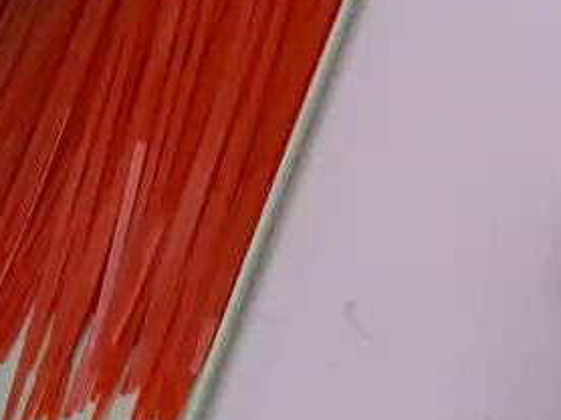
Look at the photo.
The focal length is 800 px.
Q: Give the depth of the spot at pixel (x=186, y=261) relative to the camera.
A) 70.8 cm
B) 242.5 cm
C) 38.3 cm
D) 131.1 cm
A: C
Q: So how far away from us is the spot at pixel (x=7, y=118) in this picture?
A) 213.3 cm
B) 20.5 cm
C) 97.8 cm
D) 44.8 cm
A: D
Q: which of the spot at pixel (x=545, y=198) and the spot at pixel (x=31, y=136) does the camera see from farther away
A) the spot at pixel (x=31, y=136)
B) the spot at pixel (x=545, y=198)
A: A
Q: How far does the spot at pixel (x=475, y=273) lie from the point of view of this shot?
A) 156.4 cm
B) 72.2 cm
C) 33.3 cm
D) 15.4 cm
A: C
Q: The spot at pixel (x=453, y=251) — depth?
A) 34.0 cm
B) 16.1 cm
C) 71.8 cm
D) 151.8 cm
A: A
